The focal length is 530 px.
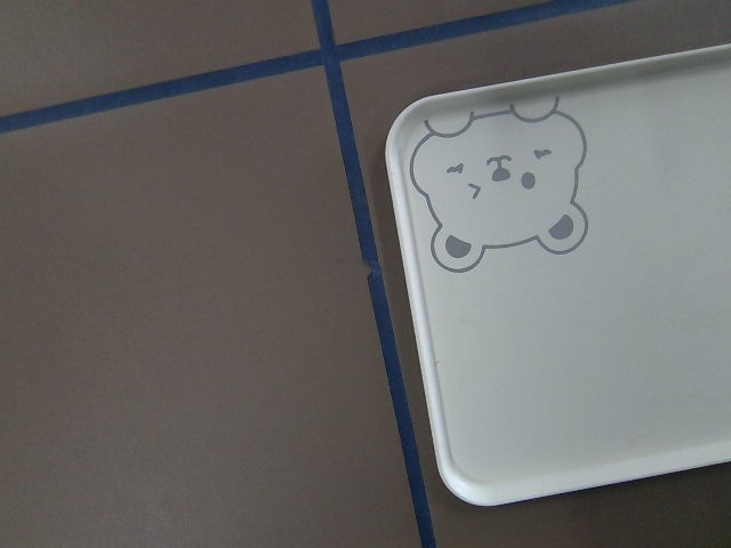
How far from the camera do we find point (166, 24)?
0.328m

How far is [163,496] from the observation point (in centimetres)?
36.0

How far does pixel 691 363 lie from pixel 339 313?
0.782ft

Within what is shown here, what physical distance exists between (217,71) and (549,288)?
254 mm

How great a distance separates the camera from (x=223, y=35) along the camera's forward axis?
0.330m

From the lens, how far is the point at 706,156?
34.1 centimetres

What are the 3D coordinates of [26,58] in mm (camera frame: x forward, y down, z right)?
(329, -136, -211)

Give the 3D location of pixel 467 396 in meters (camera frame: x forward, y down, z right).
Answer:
(0.355, 0.080, 0.068)

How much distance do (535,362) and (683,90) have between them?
0.649 feet

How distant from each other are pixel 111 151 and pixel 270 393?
0.186m

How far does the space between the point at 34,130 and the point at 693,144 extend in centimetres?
42.0

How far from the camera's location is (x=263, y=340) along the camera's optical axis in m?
0.350

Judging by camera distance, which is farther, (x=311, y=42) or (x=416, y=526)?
(x=416, y=526)

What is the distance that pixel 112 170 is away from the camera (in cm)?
33.7

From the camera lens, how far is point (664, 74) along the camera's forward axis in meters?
0.335

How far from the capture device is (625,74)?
1.093 ft

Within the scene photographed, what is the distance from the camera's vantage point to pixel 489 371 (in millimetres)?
353

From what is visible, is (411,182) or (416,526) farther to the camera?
(416,526)

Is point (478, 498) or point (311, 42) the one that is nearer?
point (311, 42)

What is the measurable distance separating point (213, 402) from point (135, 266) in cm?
10.3

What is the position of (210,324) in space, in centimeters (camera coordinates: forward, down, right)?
(34.9, 3.1, -10.2)
